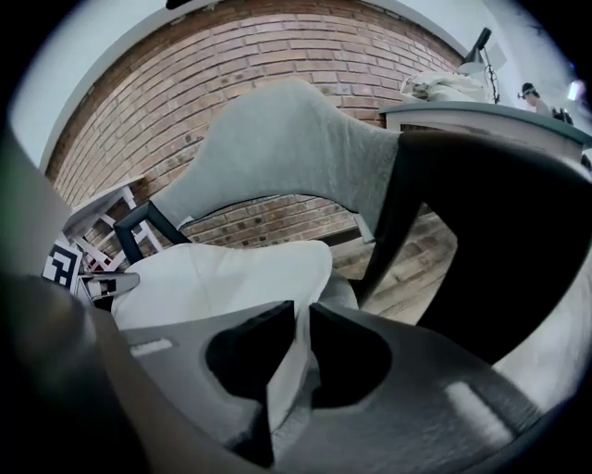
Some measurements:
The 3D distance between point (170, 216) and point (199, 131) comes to 42.2 cm.
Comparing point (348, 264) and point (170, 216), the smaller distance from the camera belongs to point (170, 216).
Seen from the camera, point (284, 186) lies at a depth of 30.7 cm.
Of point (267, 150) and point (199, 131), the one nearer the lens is point (267, 150).
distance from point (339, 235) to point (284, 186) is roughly 65.5 cm
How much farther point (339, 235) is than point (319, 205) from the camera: 13.1 cm.
